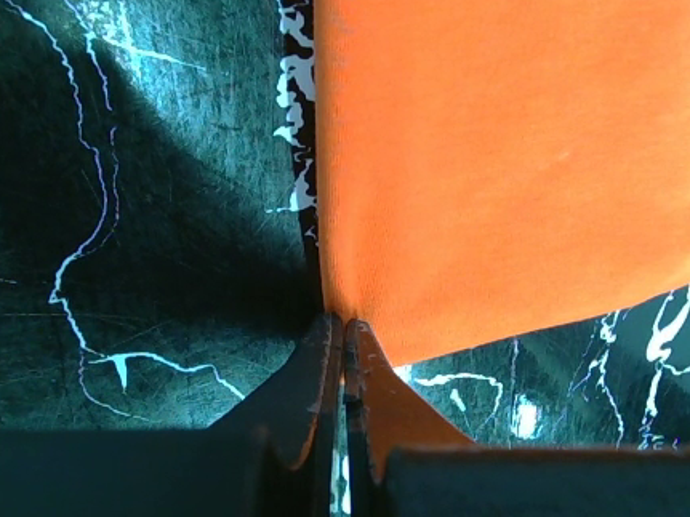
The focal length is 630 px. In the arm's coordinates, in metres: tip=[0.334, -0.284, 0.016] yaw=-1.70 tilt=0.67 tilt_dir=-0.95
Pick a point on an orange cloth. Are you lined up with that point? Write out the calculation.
Orange cloth: pixel (591, 74)
Going straight down, the gripper lands at: (344, 337)
Offset right in the image ~ 0.067 m
Offset up in the image ~ 0.057 m
Image right, in the arm's axes = (cos(yaw), sin(yaw)) = (cos(-1.70), sin(-1.70)) = (-0.129, -0.992)
Image up, in the arm's axes = (-sin(yaw), cos(yaw)) = (0.992, -0.129)
Move = offset right * image right + offset up * image up = 0.067 * (-0.129, -0.992) + 0.057 * (0.992, -0.129) = (0.048, -0.074) m
Goal = tip + move = (0.334, -0.284) + (0.048, -0.074) = (0.382, -0.358) m
Distance to move = sqrt(0.048**2 + (-0.074)**2) = 0.088 m
Lined up (within 0.02 m)? 0.088 >= 0.02, so no
